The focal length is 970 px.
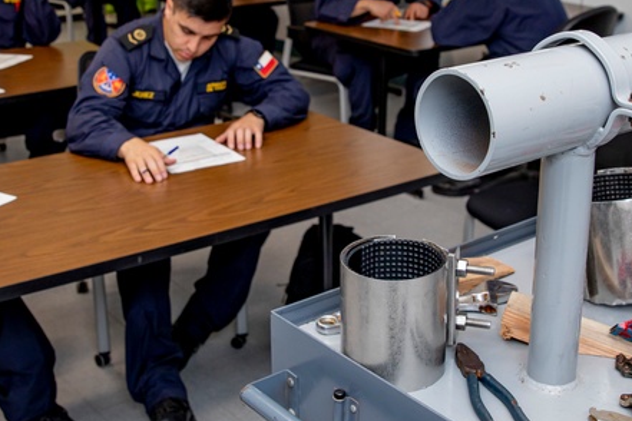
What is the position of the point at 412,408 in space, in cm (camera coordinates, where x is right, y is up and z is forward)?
(11, -23, 117)

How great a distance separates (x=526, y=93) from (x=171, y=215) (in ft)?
4.21

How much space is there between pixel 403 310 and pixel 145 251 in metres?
0.91

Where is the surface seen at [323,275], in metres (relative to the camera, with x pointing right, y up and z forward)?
(0.02, -0.18, 2.80)

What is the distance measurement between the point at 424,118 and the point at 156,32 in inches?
74.1

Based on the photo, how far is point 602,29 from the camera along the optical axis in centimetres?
397

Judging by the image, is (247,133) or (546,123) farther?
(247,133)

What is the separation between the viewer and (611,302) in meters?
1.40

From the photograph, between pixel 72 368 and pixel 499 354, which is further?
pixel 72 368

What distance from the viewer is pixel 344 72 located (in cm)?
460

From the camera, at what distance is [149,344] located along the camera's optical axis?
2.52 metres

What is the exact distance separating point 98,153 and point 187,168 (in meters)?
0.25

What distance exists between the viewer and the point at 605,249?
1.36 m

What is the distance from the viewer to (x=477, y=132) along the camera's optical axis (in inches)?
41.9

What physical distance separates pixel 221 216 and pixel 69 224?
1.07ft

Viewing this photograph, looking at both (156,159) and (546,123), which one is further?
(156,159)

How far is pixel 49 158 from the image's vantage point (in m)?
2.55

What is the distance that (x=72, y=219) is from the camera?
212 cm

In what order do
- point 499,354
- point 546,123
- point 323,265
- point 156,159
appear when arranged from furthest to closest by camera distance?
1. point 323,265
2. point 156,159
3. point 499,354
4. point 546,123

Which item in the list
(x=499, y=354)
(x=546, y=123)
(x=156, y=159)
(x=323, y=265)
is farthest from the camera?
(x=323, y=265)

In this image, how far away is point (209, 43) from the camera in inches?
108

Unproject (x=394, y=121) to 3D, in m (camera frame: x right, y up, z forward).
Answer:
(0.43, 0.49, 5.22)

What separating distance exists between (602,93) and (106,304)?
7.29 ft
